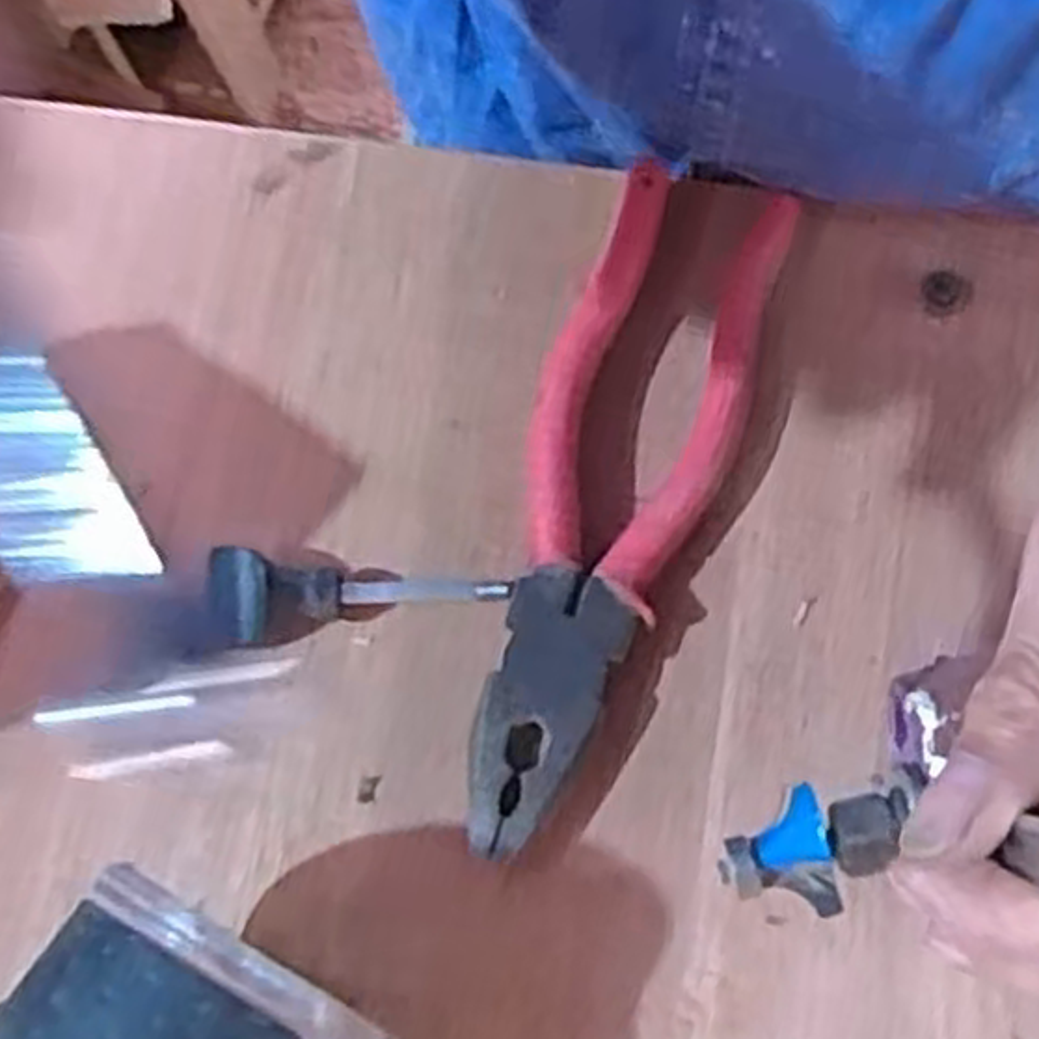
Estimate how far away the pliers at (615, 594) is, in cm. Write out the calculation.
Opposite edges: (669, 175), (492, 860)
Real size across the line of sight ~ 18.3 cm
Apparent size = sqrt((669 - 492)**2 + (860 - 175)**2) = 707 px
Focal length ~ 1320 px
Depth = focal length * real size / apparent size = 1320 * 18.3 / 707 = 34.2 cm
